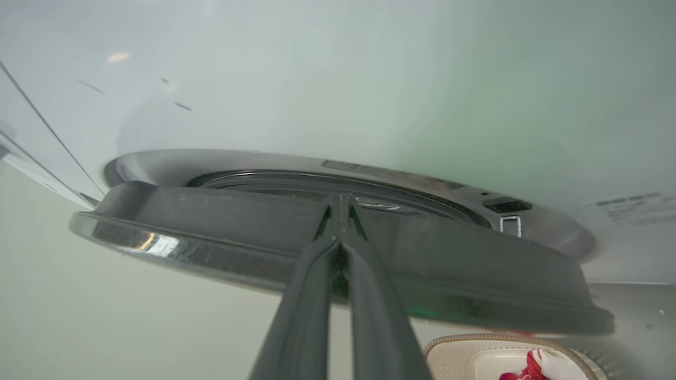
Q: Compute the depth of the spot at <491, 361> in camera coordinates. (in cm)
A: 53.3
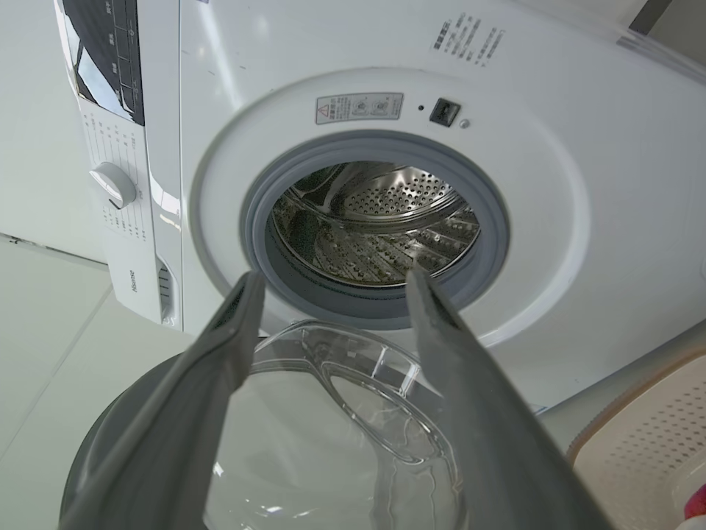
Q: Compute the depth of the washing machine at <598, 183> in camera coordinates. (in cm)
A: 36.2
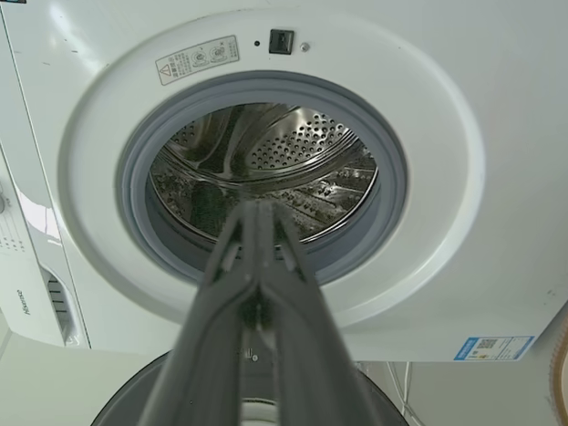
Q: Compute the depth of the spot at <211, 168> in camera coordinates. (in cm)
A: 95.1
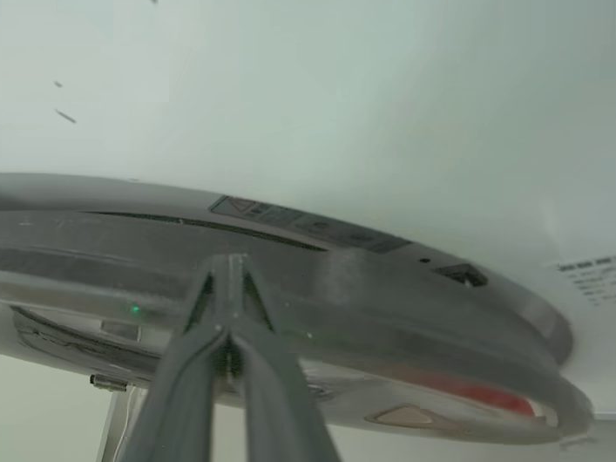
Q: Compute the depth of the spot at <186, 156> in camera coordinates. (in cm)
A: 11.8
